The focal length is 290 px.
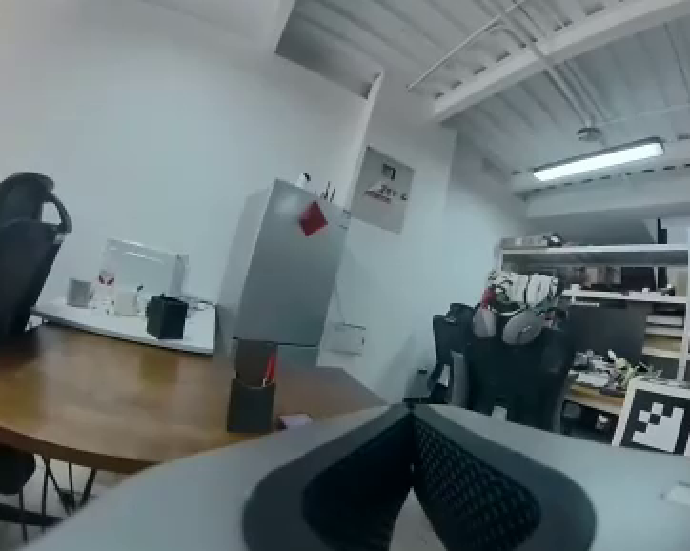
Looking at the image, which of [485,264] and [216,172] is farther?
[485,264]

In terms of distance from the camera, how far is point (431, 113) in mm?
2429

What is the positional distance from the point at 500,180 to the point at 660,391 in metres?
3.698

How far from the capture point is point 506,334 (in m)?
0.954

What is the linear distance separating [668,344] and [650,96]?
2.032 m

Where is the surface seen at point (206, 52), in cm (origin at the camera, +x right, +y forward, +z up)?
(-112.4, 182.5, 164.4)

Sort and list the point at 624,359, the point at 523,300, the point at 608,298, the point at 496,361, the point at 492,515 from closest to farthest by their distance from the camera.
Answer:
the point at 492,515
the point at 523,300
the point at 496,361
the point at 624,359
the point at 608,298

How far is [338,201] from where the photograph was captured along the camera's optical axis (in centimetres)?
225.6

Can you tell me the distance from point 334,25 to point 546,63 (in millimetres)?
1624

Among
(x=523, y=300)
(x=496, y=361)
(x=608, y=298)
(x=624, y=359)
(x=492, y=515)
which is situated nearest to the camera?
(x=492, y=515)

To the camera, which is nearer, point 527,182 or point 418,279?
point 418,279

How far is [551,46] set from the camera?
4.083ft

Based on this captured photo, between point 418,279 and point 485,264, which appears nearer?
point 418,279

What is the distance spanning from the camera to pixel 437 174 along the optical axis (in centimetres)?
249.6

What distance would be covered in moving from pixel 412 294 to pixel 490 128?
1950 millimetres

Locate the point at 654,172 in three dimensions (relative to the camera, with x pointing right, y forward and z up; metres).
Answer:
(3.307, 1.899, 1.154)

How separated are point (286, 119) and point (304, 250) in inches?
47.28

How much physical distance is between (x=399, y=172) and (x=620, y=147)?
1861 mm

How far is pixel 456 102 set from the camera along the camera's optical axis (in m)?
2.105

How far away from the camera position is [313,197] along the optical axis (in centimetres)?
162.9

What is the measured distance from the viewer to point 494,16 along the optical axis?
134.4 centimetres

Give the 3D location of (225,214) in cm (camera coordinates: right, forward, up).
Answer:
(-83.8, 199.2, 41.6)

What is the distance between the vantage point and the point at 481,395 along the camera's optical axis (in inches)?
47.96
